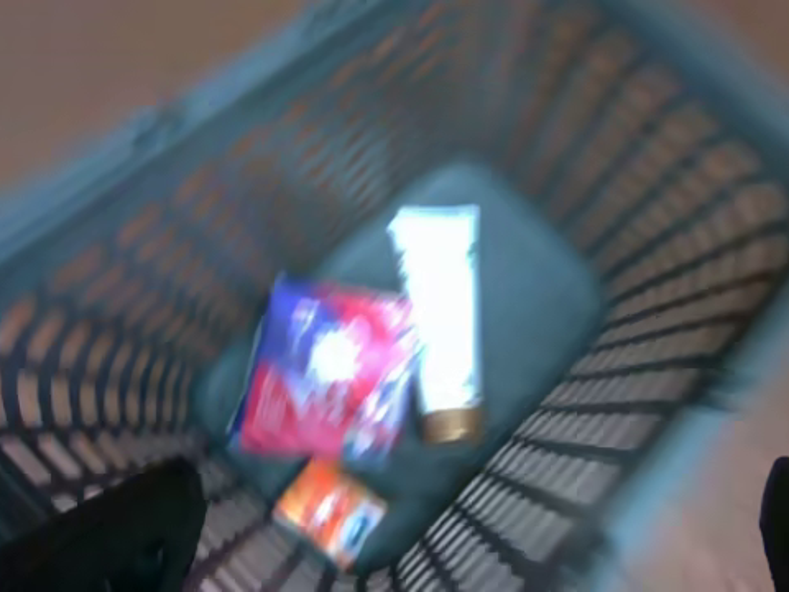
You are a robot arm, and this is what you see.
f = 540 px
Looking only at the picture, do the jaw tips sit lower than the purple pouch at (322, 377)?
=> yes
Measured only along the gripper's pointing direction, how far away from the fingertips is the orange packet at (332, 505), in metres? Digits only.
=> 0.231
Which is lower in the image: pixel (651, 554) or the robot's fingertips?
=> pixel (651, 554)
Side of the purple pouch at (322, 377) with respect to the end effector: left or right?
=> left
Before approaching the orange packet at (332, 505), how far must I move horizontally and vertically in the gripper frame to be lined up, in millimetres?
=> left 110, down 257
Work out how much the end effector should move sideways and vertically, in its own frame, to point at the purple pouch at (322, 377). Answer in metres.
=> left 0.115, down 0.163
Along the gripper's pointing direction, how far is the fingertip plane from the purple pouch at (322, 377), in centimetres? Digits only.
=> 27.0
